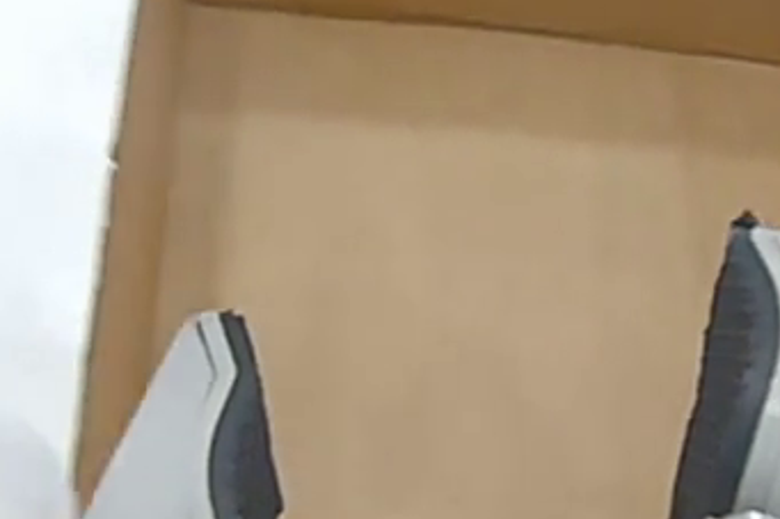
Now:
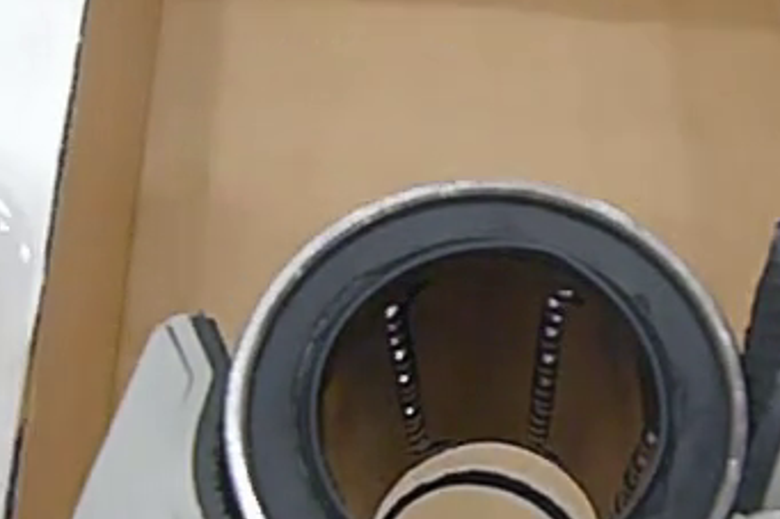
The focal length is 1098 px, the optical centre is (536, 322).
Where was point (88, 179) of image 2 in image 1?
[109, 365]
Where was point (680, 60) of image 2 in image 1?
[693, 190]
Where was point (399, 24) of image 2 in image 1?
[413, 148]
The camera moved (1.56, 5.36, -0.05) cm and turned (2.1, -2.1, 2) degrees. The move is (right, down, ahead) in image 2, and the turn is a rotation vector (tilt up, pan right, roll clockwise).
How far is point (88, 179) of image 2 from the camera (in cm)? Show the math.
In image 1: (109, 365)
Lens distortion: small
With the camera's turn undone = (109, 365) rotated by (-2.1, 2.1, -2) degrees = (156, 419)
Shift in y = 419 - 179 = 240 px
Pixels from centre = 419 - 322 = 97 px
Depth = (focal length * move down - pixels from centre * move ahead) / shift = (1098 * 5.36 - 97 * (-0.05)) / 240 = (5885.28 - (-4.85)) / 240 = 5890.13 / 240 = 24.5 cm
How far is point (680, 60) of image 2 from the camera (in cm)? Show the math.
In image 1: (693, 190)
Lens distortion: small
With the camera's turn undone = (693, 190) rotated by (-2.1, 2.1, -2) degrees = (730, 224)
Shift in y = 224 - 60 = 164 px
Pixels from centre = 224 - 322 = -98 px
Depth = (focal length * move down - pixels from centre * move ahead) / shift = (1098 * 5.36 - (-98) * (-0.05)) / 164 = (5885.28 - 4.9) / 164 = 5880.38 / 164 = 35.9 cm
